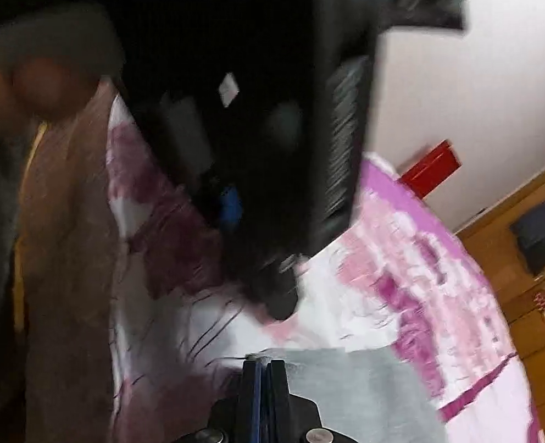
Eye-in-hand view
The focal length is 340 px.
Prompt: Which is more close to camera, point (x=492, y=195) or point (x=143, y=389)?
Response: point (x=143, y=389)

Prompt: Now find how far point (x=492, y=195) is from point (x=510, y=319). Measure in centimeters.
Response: about 122 centimetres

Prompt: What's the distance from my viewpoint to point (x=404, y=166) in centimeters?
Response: about 220 centimetres

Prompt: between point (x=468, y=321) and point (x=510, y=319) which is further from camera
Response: point (x=510, y=319)

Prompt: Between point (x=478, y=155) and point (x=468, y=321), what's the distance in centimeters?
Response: about 238 centimetres

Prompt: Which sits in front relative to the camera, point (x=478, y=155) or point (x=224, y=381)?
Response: point (x=224, y=381)

